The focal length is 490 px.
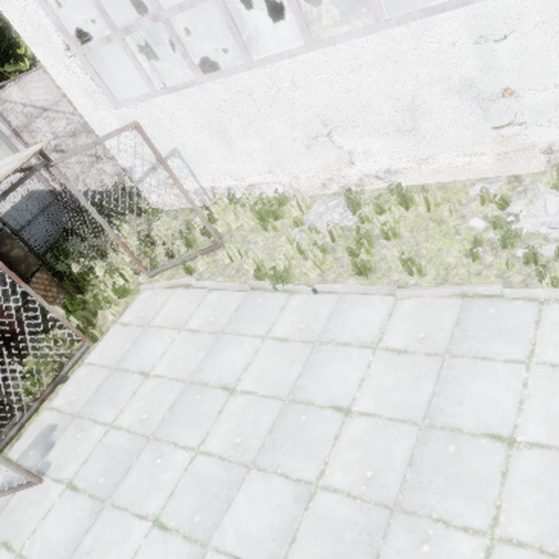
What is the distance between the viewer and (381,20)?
7.29 m

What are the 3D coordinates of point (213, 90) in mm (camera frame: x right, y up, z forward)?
(-1179, 3555, 9802)

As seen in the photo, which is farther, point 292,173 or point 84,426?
point 292,173

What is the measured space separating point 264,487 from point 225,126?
7.24 metres

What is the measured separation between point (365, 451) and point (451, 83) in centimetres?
555

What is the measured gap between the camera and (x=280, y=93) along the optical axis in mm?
9070

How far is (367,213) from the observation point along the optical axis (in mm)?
8802

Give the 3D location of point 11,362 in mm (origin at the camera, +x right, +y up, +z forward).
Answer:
(-5287, -1723, 10497)

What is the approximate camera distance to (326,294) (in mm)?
7911

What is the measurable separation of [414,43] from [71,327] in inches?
307

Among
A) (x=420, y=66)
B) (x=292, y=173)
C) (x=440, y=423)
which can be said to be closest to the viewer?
(x=440, y=423)

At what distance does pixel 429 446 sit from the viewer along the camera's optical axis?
513 cm

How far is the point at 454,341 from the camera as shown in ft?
19.7

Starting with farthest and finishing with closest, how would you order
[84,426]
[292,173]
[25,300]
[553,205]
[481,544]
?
[25,300]
[292,173]
[84,426]
[553,205]
[481,544]

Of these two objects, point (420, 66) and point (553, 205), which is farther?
point (420, 66)

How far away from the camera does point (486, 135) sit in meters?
7.63

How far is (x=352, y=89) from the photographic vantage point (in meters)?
8.28

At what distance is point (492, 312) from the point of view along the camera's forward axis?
6038 millimetres

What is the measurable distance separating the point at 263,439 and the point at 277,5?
15812 millimetres

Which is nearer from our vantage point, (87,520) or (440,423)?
(440,423)

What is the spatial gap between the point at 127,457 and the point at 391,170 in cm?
656

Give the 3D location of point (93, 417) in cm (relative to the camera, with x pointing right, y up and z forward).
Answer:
(-300, -232, 841)

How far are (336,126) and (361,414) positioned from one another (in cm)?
539
